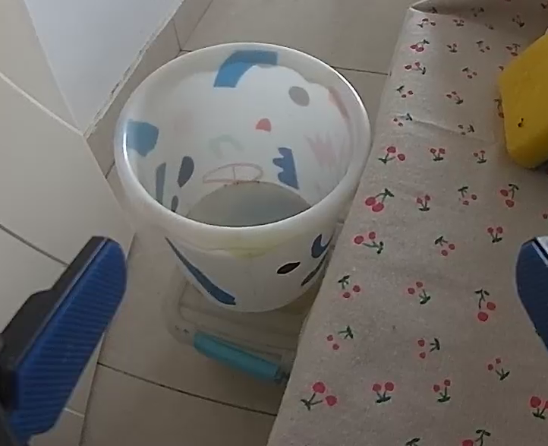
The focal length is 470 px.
1. farther from camera: the white patterned plastic bin at (241,180) than the cherry-print table at (461,317)?
yes
2. How far away does point (46,90) sit from the point where this was shot? Roughly is fine.
15 inches
3. Along the viewing direction, how far away is point (123,14)? Roughly is fine.
25 inches
